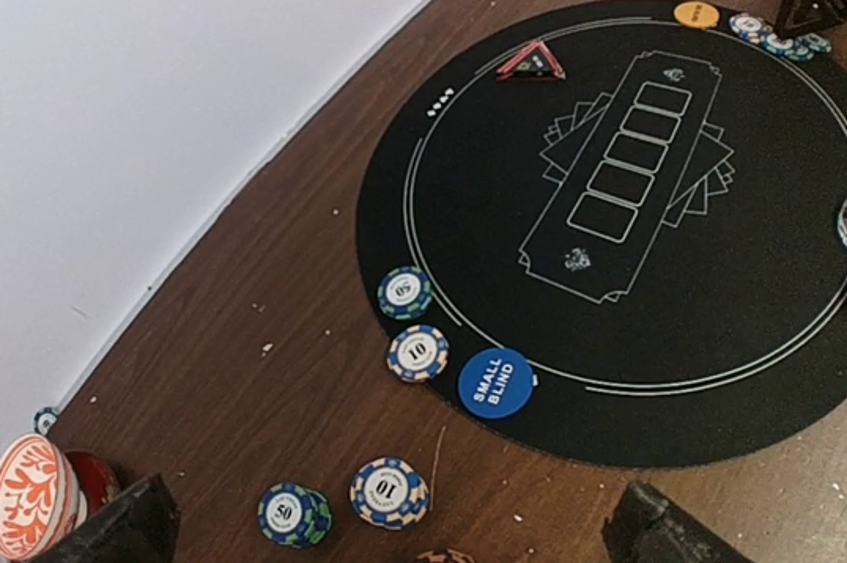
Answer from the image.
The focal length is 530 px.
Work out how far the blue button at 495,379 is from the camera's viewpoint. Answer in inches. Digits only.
12.8

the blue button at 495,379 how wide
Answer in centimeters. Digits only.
4.8

